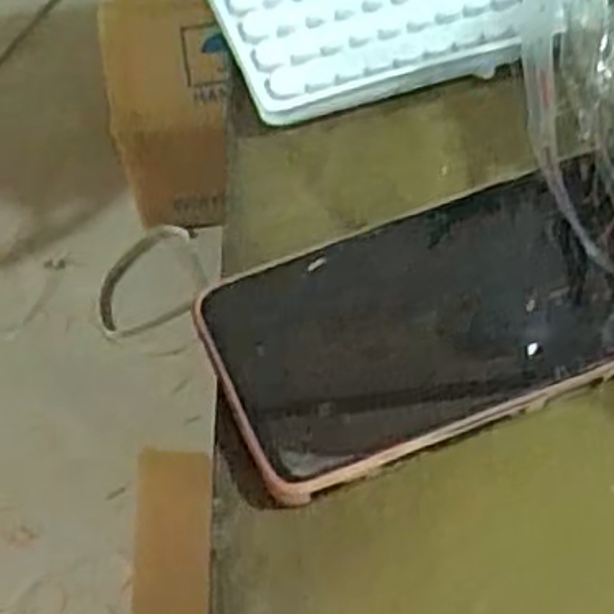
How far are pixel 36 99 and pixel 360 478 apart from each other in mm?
1126

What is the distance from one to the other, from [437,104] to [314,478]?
0.157 m

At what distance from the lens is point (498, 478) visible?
31.4 cm

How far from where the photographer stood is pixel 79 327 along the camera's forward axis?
119.0 centimetres

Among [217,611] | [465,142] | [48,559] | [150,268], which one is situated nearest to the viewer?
[217,611]

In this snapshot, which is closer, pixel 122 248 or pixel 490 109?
pixel 490 109

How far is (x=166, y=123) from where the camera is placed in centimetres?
116.0

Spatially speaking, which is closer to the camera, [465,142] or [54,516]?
[465,142]

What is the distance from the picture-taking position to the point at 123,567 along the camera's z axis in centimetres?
105.6

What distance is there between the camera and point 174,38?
3.572 feet

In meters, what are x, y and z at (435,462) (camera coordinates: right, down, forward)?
(0.038, 0.046, 0.316)

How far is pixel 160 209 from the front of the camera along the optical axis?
1.228 meters

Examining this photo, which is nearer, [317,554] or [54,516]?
[317,554]

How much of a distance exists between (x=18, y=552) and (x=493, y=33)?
32.95 inches

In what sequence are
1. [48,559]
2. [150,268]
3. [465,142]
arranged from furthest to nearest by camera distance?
[150,268]
[48,559]
[465,142]

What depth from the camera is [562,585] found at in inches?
11.72

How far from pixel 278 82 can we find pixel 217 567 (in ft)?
0.596

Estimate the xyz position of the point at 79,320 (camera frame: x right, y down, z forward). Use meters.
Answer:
(-0.256, 0.016, 1.194)

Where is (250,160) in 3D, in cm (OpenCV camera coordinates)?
(-2.0, -5.2, 37.7)

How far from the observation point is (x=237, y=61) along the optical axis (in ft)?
1.287

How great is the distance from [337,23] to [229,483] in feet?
0.608

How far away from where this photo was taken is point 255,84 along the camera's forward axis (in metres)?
0.391

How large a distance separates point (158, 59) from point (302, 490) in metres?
0.881
